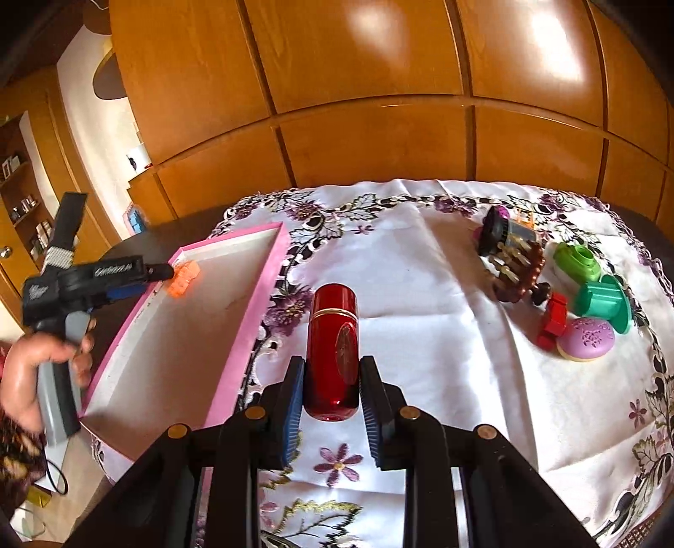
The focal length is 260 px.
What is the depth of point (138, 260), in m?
0.177
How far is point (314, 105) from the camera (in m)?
0.400
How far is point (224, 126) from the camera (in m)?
0.442
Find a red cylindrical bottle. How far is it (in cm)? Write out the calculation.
Position in the image: (333, 337)
Opposite edges: (306, 352), (358, 352)
Span in the image = 358 − 306 = 52 px
Actual span ≈ 2.4 cm
Distance from the camera = focal length × actual span ÷ span in the image = 260 × 2.4 ÷ 52 = 12.0 cm
